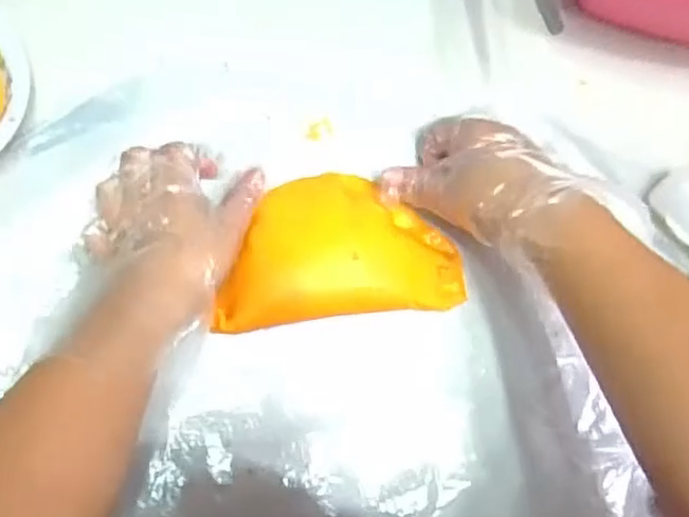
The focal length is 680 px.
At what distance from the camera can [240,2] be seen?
0.492m

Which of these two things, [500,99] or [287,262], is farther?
[500,99]

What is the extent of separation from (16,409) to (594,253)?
29.2cm

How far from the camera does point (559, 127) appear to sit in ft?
1.672

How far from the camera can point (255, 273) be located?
436 millimetres

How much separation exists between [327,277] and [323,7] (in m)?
0.196

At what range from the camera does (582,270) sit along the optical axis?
35.6 cm

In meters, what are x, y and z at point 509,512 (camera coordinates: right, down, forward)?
(0.116, 0.178, 0.468)

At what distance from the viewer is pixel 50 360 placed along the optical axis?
12.64 inches

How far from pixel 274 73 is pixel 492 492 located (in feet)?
1.091

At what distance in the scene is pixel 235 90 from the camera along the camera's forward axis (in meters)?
0.484

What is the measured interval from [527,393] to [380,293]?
0.132 m

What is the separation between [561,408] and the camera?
487 millimetres

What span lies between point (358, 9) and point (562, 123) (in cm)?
17.0

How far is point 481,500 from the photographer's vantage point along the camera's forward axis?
46.6 cm

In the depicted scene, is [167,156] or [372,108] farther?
[372,108]

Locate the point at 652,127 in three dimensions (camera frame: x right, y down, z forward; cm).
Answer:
(22.9, -9.6, 52.2)

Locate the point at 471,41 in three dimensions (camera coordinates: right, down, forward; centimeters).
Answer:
(9.1, -15.5, 50.7)

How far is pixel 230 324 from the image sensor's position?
0.436m

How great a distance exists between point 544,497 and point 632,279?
8.26 inches
